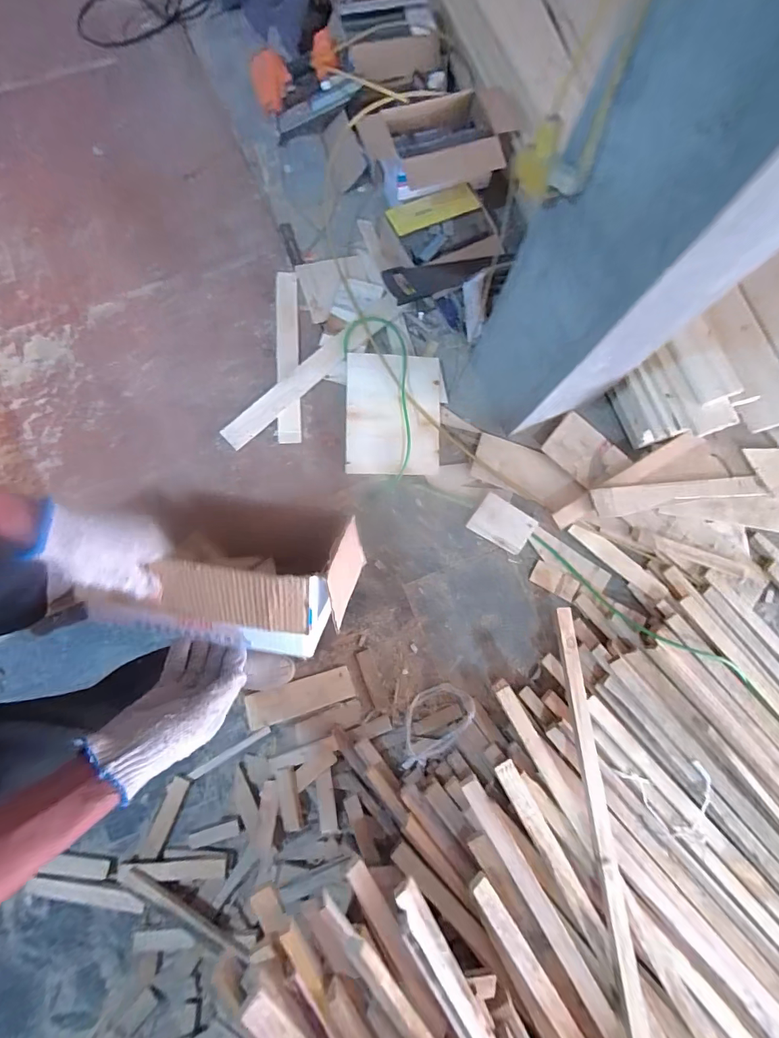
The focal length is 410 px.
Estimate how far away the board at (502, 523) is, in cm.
112.0
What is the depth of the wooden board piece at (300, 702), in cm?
100.4
